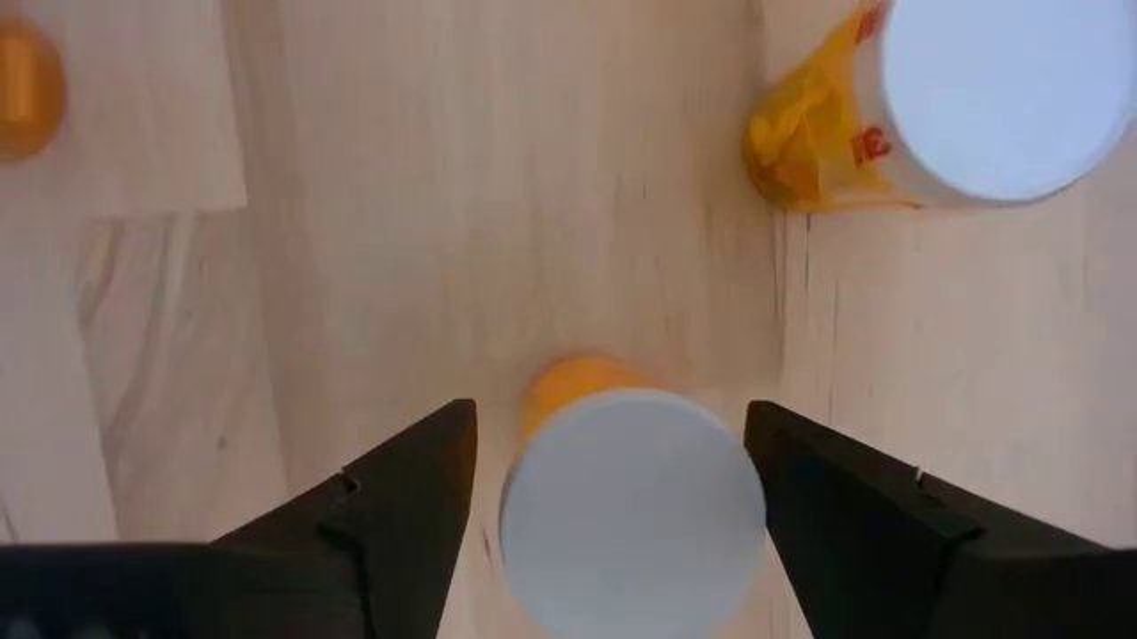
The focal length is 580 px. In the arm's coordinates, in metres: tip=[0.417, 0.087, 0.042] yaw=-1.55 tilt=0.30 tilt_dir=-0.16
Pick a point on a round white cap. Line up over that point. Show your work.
Round white cap: at (1008, 71)
Where the gripper would land: (621, 420)
Error right in the picture: about 0.060 m
Error up in the picture: about 0.060 m
Picture right, in the arm's axes = (cos(yaw), sin(yaw)) = (cos(-1.55), sin(-1.55)) = (0.021, -1.000)
Picture up, in the arm's axes = (-sin(yaw), cos(yaw)) = (1.000, 0.021)
Move = error right * picture right + error up * picture up = 0.060 * (0.021, -1.000) + 0.060 * (1.000, 0.021) = (0.061, -0.059) m
Target = tip + move = (0.417, 0.087) + (0.061, -0.059) = (0.478, 0.028) m
Distance to move = sqrt(0.061^2 + (-0.059)^2) = 0.085 m
Lined up already (within 0.02 m)? 0.085 >= 0.02, so no
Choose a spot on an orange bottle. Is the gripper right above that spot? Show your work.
Orange bottle: at (32, 91)
Where the gripper would land: (621, 420)
Error right in the picture: about -0.136 m
Error up in the picture: about 0.072 m
Picture right, in the arm's axes = (cos(yaw), sin(yaw)) = (cos(-1.55), sin(-1.55)) = (0.021, -1.000)
Picture up, in the arm's axes = (-sin(yaw), cos(yaw)) = (1.000, 0.021)
Move = error right * picture right + error up * picture up = -0.136 * (0.021, -1.000) + 0.072 * (1.000, 0.021) = (0.069, 0.138) m
Target = tip + move = (0.417, 0.087) + (0.069, 0.138) = (0.486, 0.225) m
Distance to move = sqrt(0.069^2 + 0.138^2) = 0.154 m
Lined up (within 0.02 m)? 0.154 >= 0.02, so no
